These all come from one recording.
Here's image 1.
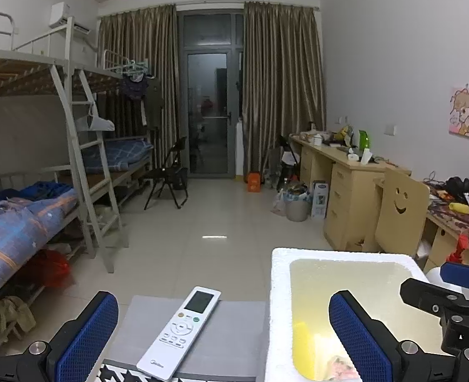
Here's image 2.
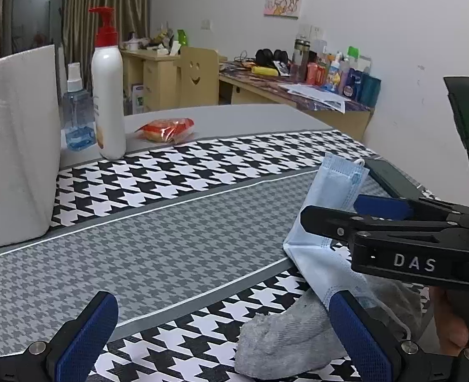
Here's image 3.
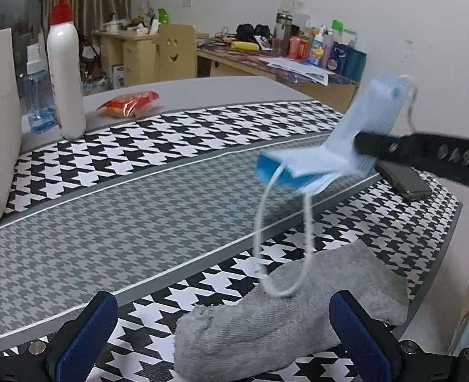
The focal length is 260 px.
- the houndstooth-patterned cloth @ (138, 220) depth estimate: 18 cm
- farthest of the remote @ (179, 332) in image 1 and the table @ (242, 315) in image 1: the table
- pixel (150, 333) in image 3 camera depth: 12 cm
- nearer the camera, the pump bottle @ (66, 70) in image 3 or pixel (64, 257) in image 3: pixel (64, 257) in image 3
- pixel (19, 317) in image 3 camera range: 10 cm
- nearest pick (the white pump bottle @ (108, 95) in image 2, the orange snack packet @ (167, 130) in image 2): the white pump bottle
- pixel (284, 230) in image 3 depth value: 20 cm
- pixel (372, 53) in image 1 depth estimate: 202 cm
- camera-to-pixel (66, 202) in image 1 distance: 139 cm
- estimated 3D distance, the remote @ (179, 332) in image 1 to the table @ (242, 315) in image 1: 11 cm
